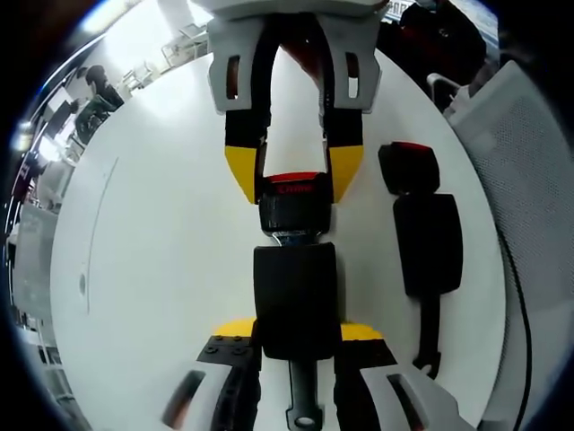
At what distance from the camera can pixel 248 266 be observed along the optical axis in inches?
5.67

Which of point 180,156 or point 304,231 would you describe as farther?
point 180,156

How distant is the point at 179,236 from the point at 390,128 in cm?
25.1

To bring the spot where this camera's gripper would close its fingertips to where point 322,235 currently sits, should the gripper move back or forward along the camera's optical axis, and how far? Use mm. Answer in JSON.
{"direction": "forward", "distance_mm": 30}

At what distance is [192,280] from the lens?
144 mm

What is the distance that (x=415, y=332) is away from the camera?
11.6 centimetres

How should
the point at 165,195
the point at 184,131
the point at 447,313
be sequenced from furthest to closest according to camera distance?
the point at 184,131 > the point at 165,195 > the point at 447,313

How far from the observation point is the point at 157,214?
6.60 inches

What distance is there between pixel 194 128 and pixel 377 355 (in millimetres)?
291

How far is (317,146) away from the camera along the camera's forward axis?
0.173m

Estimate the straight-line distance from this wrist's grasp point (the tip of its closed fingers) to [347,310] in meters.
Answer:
0.036

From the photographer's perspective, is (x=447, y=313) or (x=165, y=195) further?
(x=165, y=195)

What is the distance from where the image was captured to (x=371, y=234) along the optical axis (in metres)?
0.143

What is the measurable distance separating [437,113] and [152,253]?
0.410 m

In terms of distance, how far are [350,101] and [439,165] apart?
0.149 metres

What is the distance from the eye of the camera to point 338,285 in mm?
134

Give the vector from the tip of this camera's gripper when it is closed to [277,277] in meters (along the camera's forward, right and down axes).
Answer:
(-0.008, -0.015, -0.030)

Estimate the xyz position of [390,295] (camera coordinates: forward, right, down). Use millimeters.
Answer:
(128, 73, 52)

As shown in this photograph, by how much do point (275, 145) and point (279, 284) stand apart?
13.6 centimetres

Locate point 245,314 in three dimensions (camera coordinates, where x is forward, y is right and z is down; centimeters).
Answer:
(13.3, -4.0, 6.7)

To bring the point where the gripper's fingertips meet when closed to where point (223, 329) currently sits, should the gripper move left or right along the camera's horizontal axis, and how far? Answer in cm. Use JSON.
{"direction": "left", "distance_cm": 4.2}

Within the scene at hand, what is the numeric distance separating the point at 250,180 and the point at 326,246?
0.211ft

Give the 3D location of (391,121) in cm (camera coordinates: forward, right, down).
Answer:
(18.0, 11.3, -12.7)

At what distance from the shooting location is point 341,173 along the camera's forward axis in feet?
0.377

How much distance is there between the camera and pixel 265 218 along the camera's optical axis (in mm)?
127

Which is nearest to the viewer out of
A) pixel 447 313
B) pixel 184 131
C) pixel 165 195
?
pixel 447 313

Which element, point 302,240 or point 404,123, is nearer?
point 302,240
